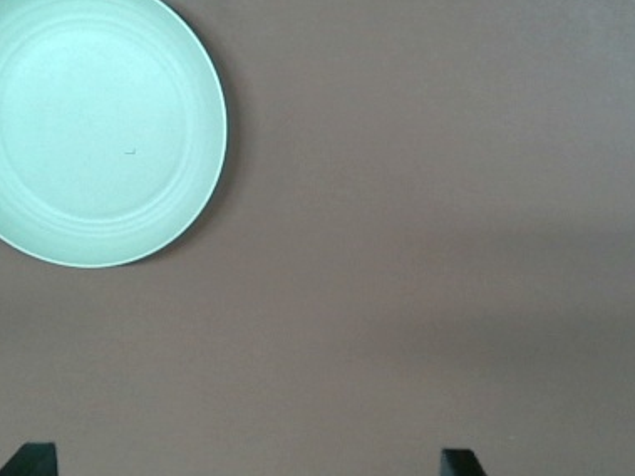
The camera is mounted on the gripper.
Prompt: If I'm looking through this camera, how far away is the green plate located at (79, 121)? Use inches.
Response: I'd estimate 20.0 in.

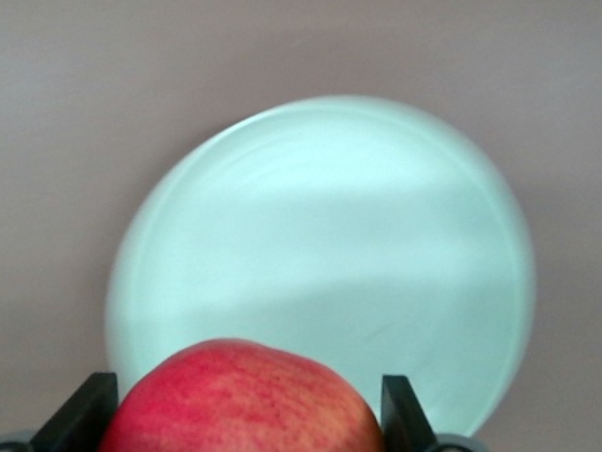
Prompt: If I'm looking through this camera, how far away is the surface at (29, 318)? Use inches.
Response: I'd estimate 11.1 in.

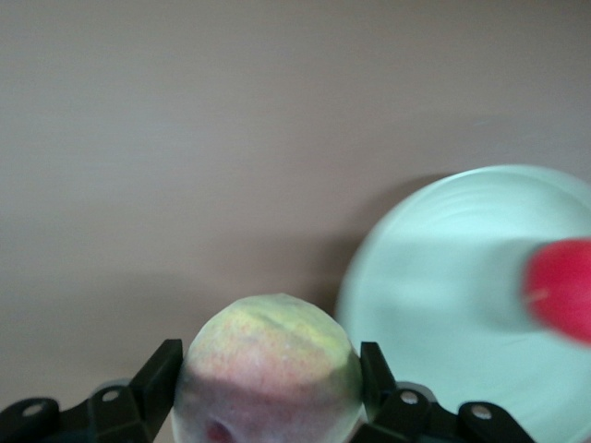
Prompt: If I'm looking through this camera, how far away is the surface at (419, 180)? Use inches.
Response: I'd estimate 10.6 in.

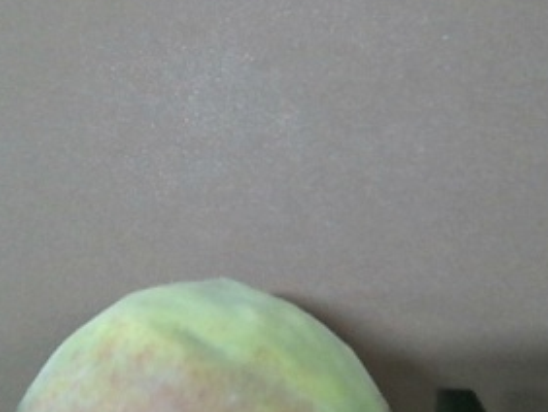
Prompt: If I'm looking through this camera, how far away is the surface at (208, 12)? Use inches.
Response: I'd estimate 7.6 in.

